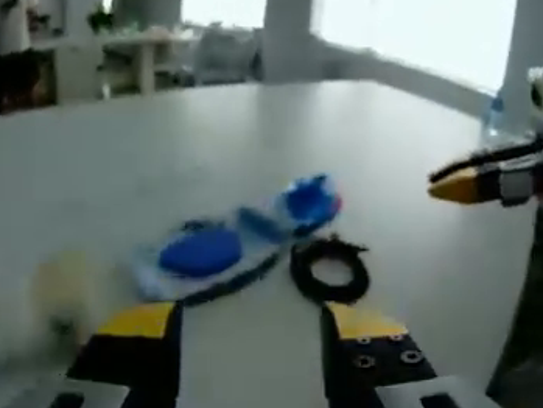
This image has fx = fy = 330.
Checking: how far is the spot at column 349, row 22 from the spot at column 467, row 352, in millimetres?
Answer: Approx. 2719 mm
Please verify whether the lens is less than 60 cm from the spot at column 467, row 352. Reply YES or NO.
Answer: YES
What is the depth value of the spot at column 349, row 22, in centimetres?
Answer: Approx. 241.2 cm
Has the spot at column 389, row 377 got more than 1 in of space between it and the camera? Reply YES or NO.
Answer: YES
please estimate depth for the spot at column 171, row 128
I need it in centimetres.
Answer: Approx. 79.3 cm
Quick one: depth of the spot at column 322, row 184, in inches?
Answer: Approx. 22.5 in
